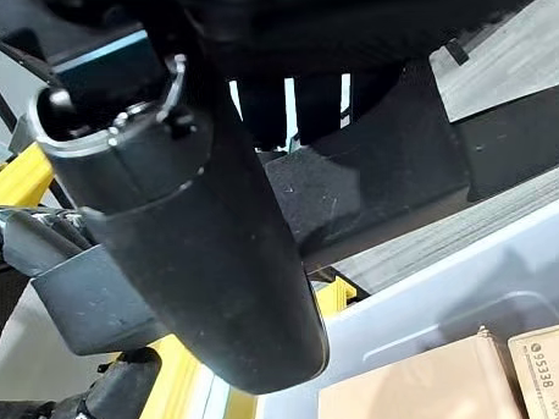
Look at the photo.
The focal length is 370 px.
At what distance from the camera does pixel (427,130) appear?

The depth of pixel (427,130) is 8 cm.

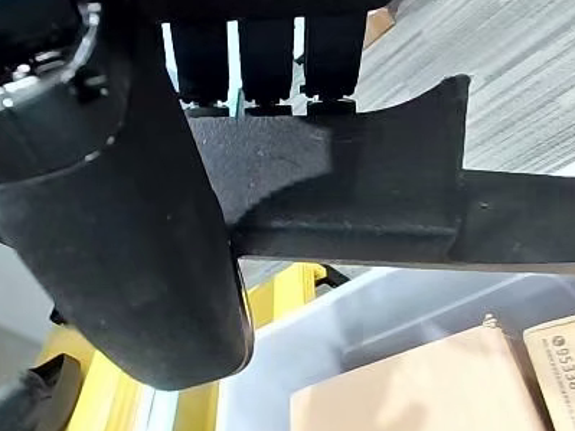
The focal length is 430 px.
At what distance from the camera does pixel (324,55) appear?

The depth of pixel (324,55) is 10 cm.

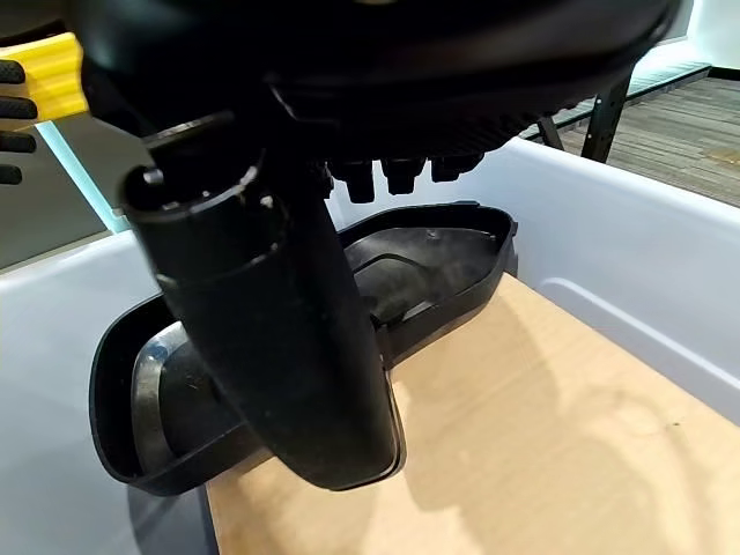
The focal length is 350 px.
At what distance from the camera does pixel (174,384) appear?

The depth of pixel (174,384) is 23 cm.

